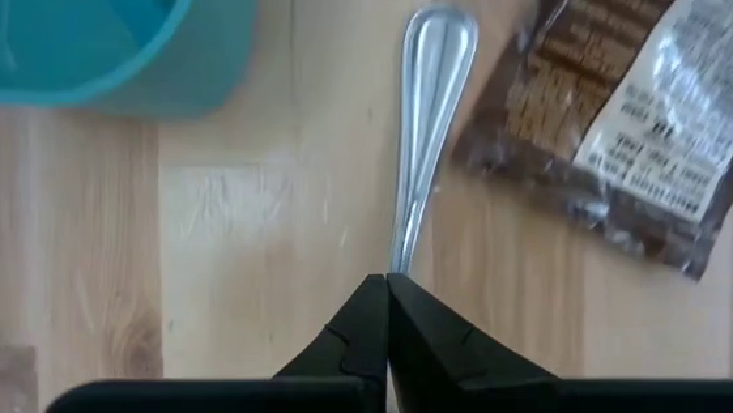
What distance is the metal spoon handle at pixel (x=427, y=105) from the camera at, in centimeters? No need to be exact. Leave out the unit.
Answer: 13
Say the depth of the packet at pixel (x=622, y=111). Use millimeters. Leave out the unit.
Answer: 127
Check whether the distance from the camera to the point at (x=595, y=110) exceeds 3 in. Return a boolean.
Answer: true
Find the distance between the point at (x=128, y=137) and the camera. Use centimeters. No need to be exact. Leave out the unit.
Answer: 13
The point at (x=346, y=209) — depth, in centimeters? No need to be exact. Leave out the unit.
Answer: 13
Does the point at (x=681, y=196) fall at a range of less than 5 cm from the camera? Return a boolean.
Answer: false
